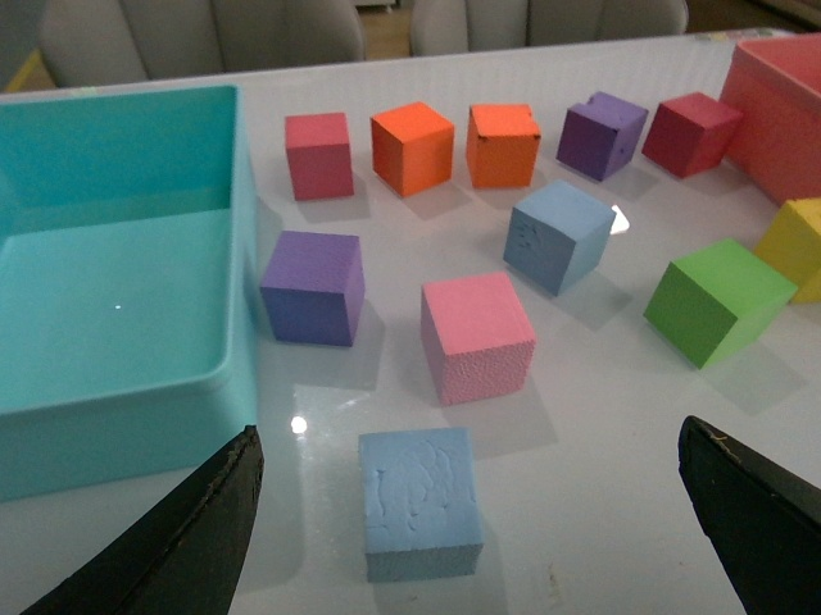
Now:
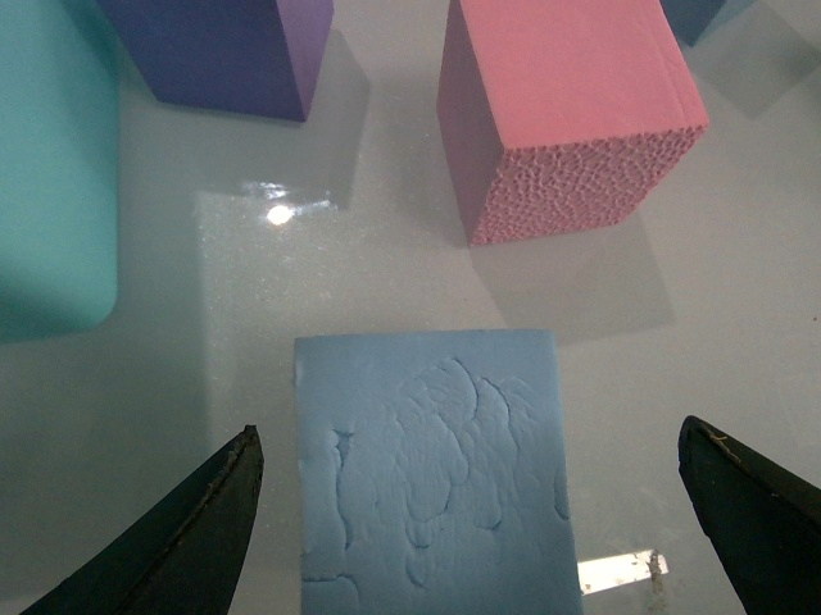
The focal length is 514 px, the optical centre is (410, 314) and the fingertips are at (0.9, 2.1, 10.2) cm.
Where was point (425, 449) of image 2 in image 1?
[414, 476]
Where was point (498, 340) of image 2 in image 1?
[445, 432]
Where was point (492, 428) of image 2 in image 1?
[443, 467]
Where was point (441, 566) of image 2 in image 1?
[423, 522]
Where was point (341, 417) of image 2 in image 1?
[380, 464]
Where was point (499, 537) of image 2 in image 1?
[447, 510]
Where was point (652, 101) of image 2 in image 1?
[509, 330]
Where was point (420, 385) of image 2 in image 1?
[412, 451]
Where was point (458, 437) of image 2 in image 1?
[428, 472]
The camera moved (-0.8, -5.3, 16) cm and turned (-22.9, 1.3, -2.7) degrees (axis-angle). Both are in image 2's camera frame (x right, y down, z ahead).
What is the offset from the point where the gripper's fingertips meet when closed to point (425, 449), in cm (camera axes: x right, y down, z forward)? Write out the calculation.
Match in image 1: (414, 476)
Lens distortion: small
Corrected for the turn = (414, 476) rotated by (22.9, -1.3, 2.7) degrees = (400, 265)
Shift in y = 265 - 449 = -184 px
Pixels from centre = 265 - 314 = -49 px
Depth = (focal length * move down - pixels from centre * move ahead) / shift = (514 * (-5.3) - (-49) * 16) / (-184) = (-2724.2 - (-784)) / (-184) = -1940.2 / (-184) = 10.5 cm
Right of the camera = (x - centre x) * depth / focal length = (425 - 410) * 10.5 / 514 = 0.3 cm
Down from the camera = (y - centre y) * depth / focal length = (449 - 314) * 10.5 / 514 = 2.8 cm
From the fingertips = (right, down, depth) - fingertips = (0.3, 2.8, 10.5) - (0.9, 2.1, 10.2) = (-0.6, 0.7, 0.3) cm
If I closed now, would that point be between the fingertips? yes
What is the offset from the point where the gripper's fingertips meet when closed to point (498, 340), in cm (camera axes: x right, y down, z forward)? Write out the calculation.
Match in image 1: (445, 432)
Lens distortion: small
Corrected for the turn = (445, 432) rotated by (22.9, -1.3, 2.7) degrees = (432, 225)
Shift in y = 225 - 340 = -115 px
Pixels from centre = 225 - 314 = -89 px
Depth = (focal length * move down - pixels from centre * move ahead) / shift = (514 * (-5.3) - (-89) * 16) / (-115) = (-2724.2 - (-1424)) / (-115) = -1300.2 / (-115) = 11.3 cm
Right of the camera = (x - centre x) * depth / focal length = (498 - 410) * 11.3 / 514 = 1.9 cm
Down from the camera = (y - centre y) * depth / focal length = (340 - 314) * 11.3 / 514 = 0.6 cm
From the fingertips = (right, down, depth) - fingertips = (1.9, 0.6, 11.3) - (0.9, 2.1, 10.2) = (1.0, -1.5, 1.1) cm
If I closed now, would that point be between the fingertips? no
